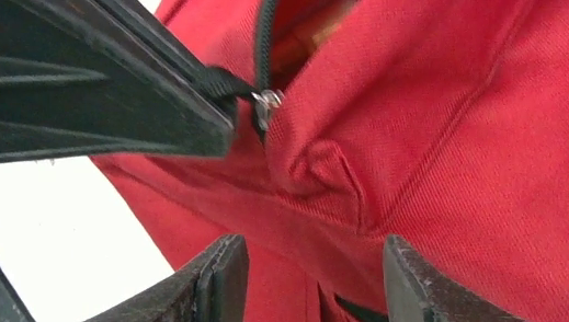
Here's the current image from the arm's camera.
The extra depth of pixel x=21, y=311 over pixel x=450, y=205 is 0.259 m.
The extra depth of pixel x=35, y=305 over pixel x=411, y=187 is 0.246 m.
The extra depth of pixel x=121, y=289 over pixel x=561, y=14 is 0.200 m.
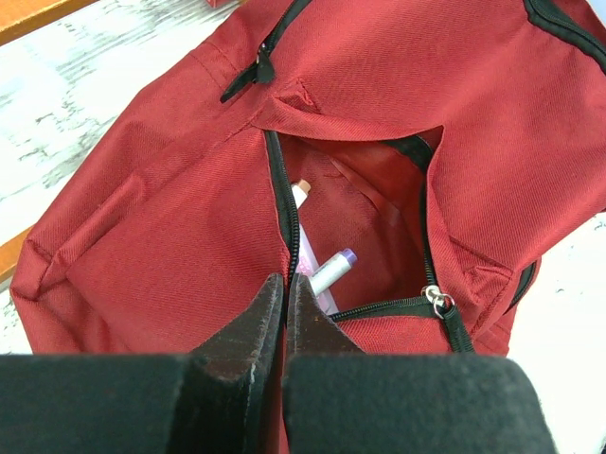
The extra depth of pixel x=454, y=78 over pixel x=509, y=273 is 0.057 m.
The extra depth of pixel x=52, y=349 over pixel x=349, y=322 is 0.053 m.
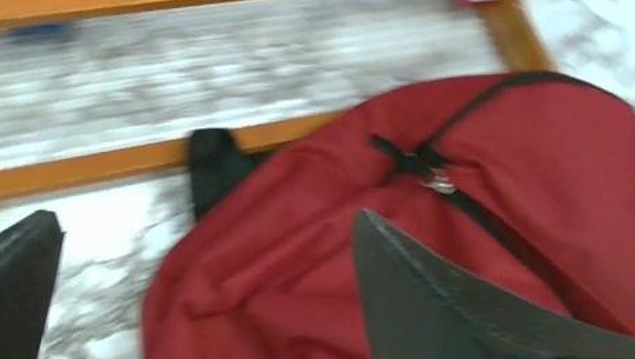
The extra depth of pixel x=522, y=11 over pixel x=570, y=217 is 0.149 m.
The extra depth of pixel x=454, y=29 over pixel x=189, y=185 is 0.170 m.
